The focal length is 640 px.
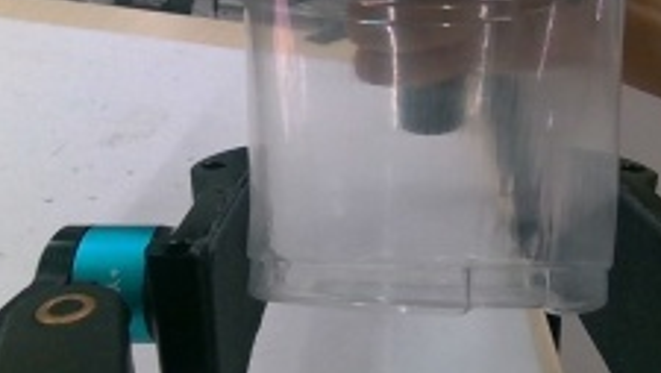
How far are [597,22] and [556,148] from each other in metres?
0.018

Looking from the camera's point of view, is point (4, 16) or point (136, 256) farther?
point (4, 16)

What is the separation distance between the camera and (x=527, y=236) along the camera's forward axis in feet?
0.280

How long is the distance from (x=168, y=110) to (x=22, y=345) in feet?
1.171

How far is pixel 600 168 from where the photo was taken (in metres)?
0.087

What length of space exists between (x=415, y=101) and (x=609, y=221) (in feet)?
0.106

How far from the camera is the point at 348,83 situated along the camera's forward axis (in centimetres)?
8.7

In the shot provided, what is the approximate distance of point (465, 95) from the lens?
0.277ft

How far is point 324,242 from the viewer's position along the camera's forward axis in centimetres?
8.8

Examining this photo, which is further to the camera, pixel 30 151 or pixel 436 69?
pixel 30 151

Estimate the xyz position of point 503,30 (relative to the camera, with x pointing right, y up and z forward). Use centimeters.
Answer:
(2.3, 2.1, 8.3)

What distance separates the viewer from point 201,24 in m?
0.558

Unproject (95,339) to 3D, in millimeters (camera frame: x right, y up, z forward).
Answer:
(-24, -16, 68)

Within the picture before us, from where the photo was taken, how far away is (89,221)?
30.2cm

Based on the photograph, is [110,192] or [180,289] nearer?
[180,289]

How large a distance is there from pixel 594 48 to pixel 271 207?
4.9cm

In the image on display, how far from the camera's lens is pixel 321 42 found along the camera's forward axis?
0.286ft

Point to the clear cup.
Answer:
(436,89)
